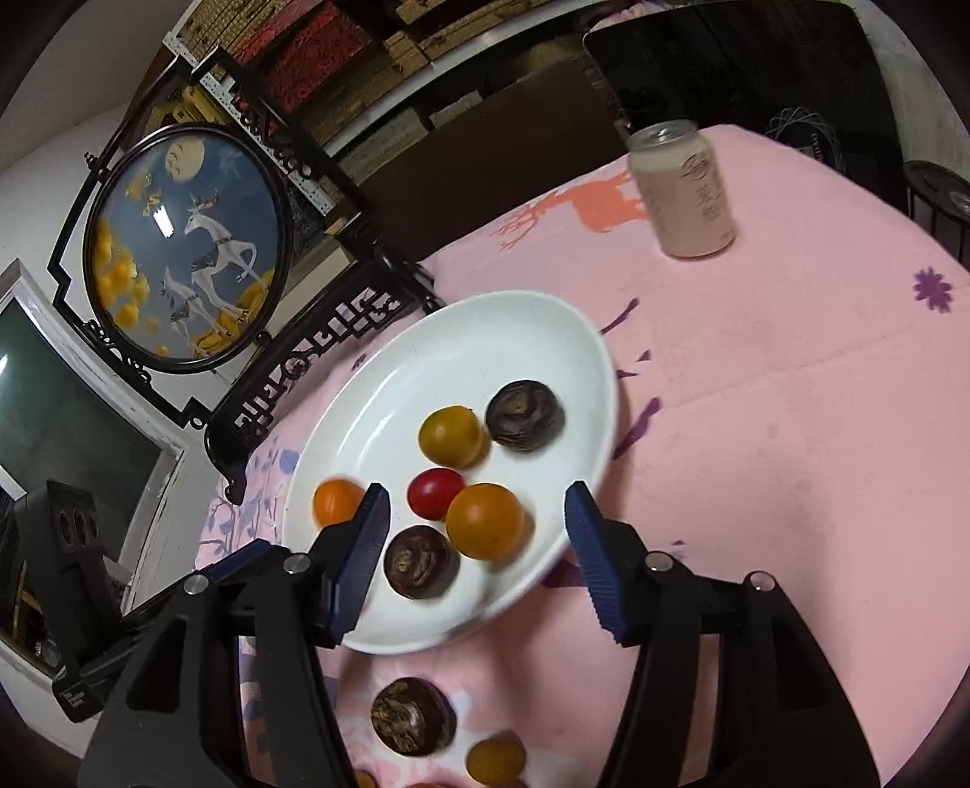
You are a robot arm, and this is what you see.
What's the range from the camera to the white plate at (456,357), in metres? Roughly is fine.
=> I'd say 0.29 metres.
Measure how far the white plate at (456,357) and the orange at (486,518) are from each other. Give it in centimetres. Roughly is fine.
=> Around 17 centimetres.
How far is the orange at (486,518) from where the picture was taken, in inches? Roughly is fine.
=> Somewhere near 6 inches.
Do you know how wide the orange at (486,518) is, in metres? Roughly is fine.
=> My estimate is 0.04 metres.
